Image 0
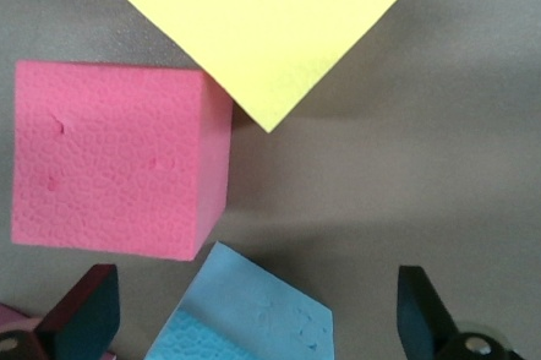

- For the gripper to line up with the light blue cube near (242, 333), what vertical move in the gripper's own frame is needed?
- 0.9 cm down
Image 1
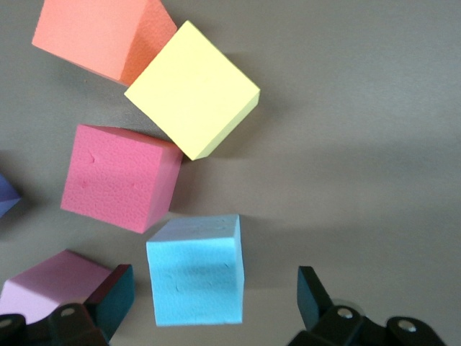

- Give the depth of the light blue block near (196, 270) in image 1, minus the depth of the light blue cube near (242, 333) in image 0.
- 2.8 cm
